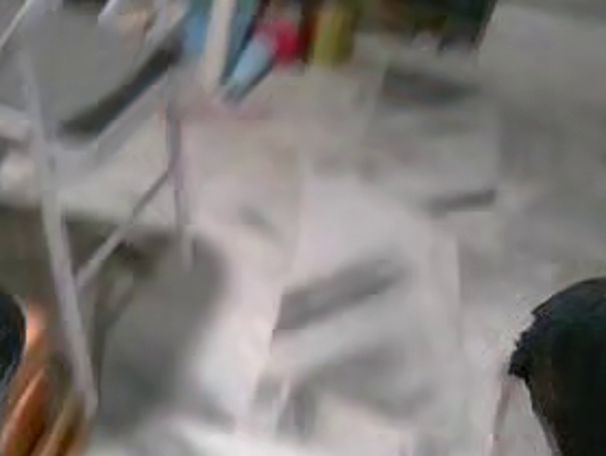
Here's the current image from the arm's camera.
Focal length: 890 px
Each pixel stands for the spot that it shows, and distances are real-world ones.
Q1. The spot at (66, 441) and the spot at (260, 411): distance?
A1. Around 0.27 meters.

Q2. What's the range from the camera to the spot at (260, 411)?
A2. It's about 1.22 meters away.

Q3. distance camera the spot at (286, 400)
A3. The camera is 1.25 meters from the spot at (286, 400).

